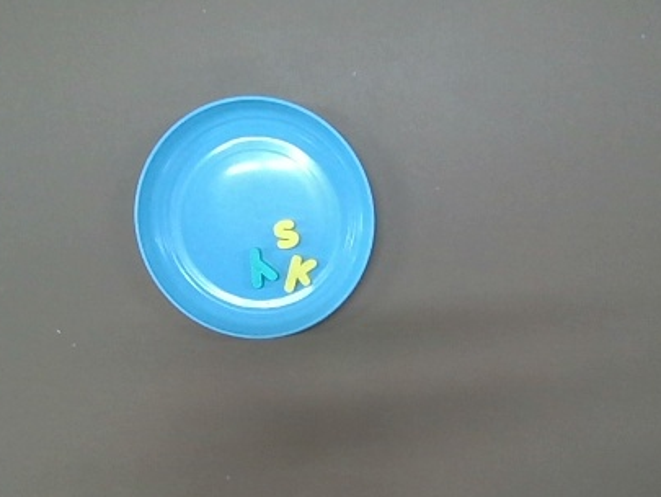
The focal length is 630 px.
1. How far is the blue plate @ (x=195, y=260) from me, looking through this camera? I need it in centimeters.
54.6 centimeters.
2. What is the depth value of the spot at pixel (x=245, y=126)? I need it in centimeters.
53.3 centimeters.
3. Give the 3D distance separating the blue plate @ (x=195, y=260) and the spot at pixel (x=586, y=152). I need it in centimeters.
34.2 centimeters.
4. Estimate depth: the spot at pixel (x=586, y=152). I need it in centimeters.
53.1 centimeters.
5. Depth to the spot at pixel (x=622, y=62), please. I need it in centimeters.
52.4 centimeters.
6. For the log: distance between the spot at pixel (x=552, y=143) and the spot at pixel (x=565, y=299)? I need it in centimeters.
13.4 centimeters.
7. How far back from the lens is the spot at pixel (x=565, y=299)? I need it in centimeters.
54.3 centimeters.
